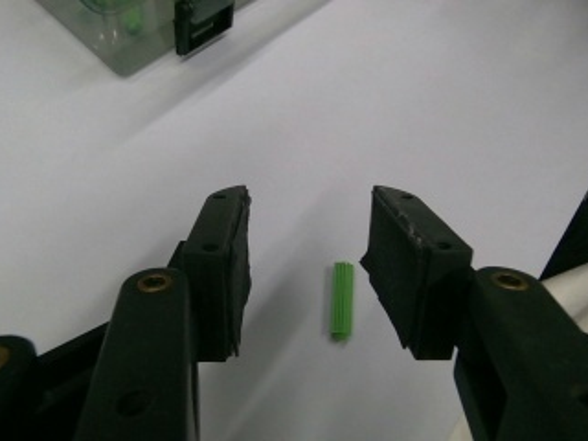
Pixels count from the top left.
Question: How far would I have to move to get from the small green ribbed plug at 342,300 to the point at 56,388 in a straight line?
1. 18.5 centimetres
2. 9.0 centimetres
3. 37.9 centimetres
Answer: 2.

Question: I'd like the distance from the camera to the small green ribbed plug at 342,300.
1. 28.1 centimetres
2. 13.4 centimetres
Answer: 2.

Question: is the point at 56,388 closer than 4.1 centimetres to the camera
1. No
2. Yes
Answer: 1.

